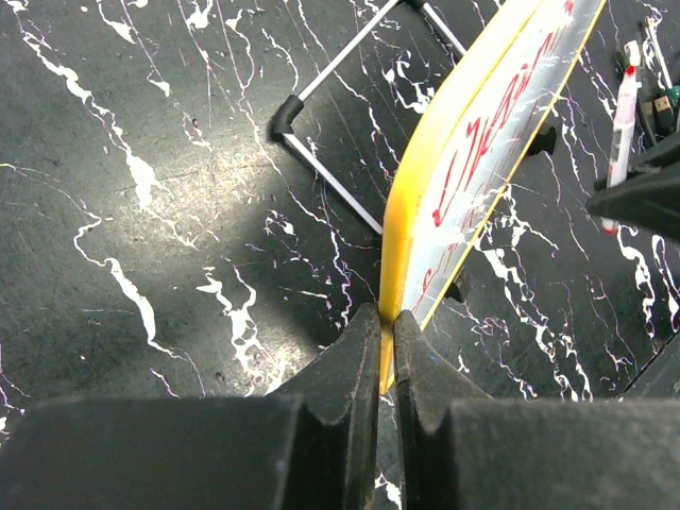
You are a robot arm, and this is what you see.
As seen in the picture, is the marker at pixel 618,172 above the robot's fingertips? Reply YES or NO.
YES
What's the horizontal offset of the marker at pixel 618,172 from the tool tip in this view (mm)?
133 mm to the right
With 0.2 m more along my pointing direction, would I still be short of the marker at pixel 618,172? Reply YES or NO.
NO
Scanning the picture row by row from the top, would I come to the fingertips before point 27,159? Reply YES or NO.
NO
